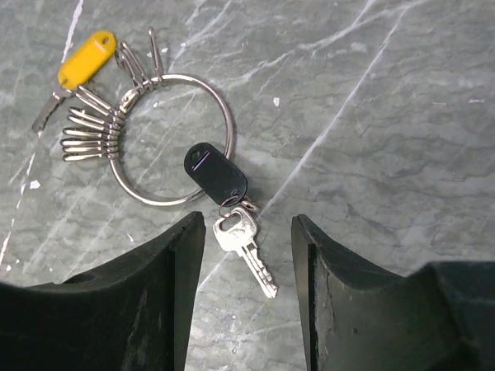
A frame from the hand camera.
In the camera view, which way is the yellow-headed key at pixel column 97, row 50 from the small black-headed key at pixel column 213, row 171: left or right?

left

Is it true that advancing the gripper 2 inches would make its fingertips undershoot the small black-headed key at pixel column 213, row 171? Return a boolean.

false

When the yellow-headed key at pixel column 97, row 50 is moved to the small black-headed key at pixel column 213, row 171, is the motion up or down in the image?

down

